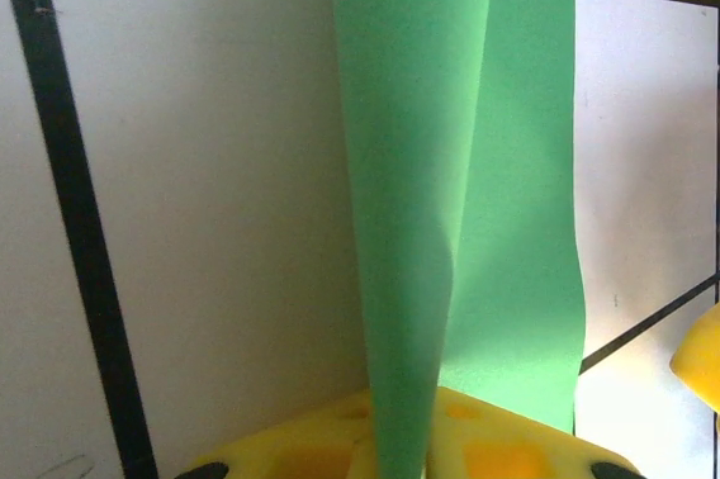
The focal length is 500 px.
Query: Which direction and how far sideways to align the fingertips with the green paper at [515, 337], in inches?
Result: right 1.0 in
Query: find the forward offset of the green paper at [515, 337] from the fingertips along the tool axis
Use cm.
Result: 2.3 cm
